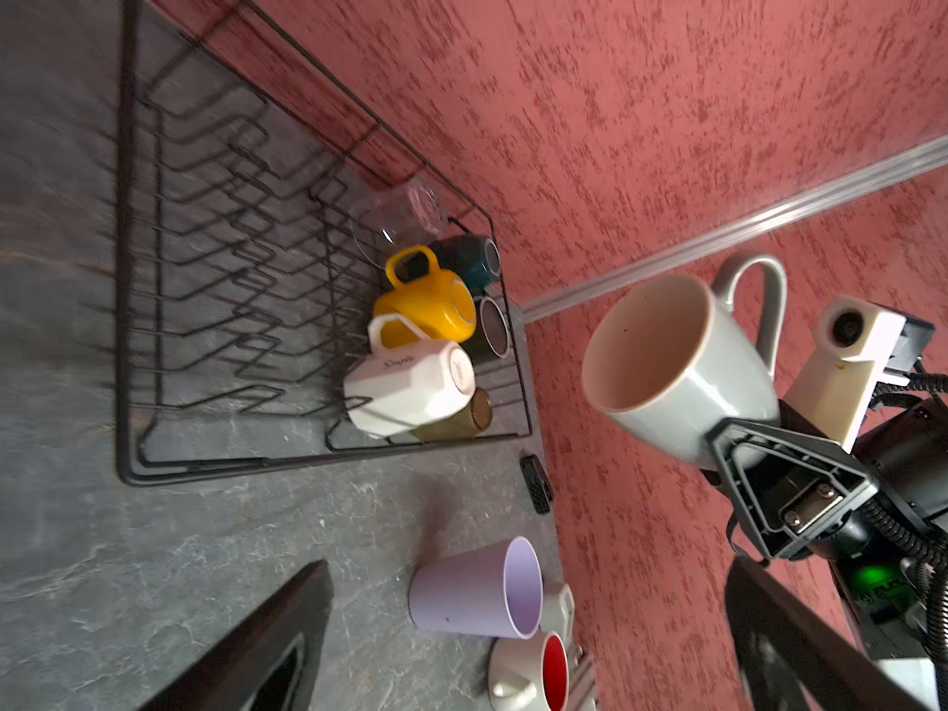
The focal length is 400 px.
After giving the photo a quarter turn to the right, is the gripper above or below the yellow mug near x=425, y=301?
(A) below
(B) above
(A)

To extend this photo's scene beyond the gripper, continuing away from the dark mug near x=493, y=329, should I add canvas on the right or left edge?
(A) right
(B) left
(A)

